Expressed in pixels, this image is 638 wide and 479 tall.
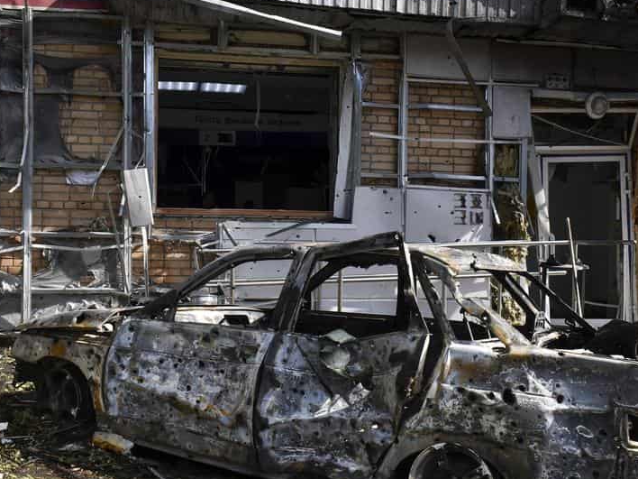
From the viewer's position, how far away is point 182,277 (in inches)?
340

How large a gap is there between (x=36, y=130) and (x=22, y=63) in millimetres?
729

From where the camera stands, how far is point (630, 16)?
858 cm

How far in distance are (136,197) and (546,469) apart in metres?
5.99

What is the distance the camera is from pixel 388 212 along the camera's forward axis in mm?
9064

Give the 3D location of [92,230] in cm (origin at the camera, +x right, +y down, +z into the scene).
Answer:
(-252, -10, 856)

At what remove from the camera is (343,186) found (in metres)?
9.17

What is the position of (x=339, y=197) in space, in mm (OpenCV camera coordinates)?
(237, -498, 9166)

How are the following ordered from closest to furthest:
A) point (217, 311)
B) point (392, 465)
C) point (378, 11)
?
point (392, 465), point (217, 311), point (378, 11)

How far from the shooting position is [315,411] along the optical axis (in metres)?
4.00

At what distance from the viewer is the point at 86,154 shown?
857 centimetres

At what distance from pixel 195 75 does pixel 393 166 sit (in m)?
2.58

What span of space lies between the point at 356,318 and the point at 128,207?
4.02m

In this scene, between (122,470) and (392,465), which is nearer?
(392,465)

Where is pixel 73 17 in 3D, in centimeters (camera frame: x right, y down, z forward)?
(-270, -244, 852)

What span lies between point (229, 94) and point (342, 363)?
633 centimetres

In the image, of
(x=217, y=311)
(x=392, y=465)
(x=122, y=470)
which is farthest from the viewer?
(x=217, y=311)

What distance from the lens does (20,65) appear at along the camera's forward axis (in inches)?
335

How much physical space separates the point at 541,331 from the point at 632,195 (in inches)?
253

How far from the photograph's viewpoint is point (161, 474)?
4470 millimetres

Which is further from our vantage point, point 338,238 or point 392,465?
point 338,238

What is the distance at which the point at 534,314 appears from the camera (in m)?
4.57

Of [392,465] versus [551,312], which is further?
[551,312]
